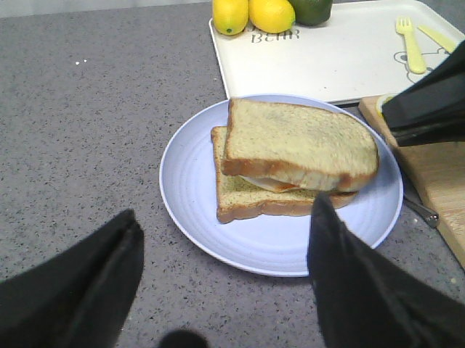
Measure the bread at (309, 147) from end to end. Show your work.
Actual size: about 13.5 cm
Edges: (227, 137), (378, 156)
Apparent size = sqrt((378 - 227)^2 + (156 - 137)^2) = 152 px
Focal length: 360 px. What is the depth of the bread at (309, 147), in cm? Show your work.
Distance = focal length * actual size / apparent size = 360 * 13.5 / 152 = 32.0 cm
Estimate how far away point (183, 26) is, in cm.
60.9
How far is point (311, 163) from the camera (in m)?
0.30
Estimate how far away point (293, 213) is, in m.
0.33
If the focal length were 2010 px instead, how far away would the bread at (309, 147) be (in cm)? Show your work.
Distance = focal length * actual size / apparent size = 2010 * 13.5 / 152 = 178.5 cm
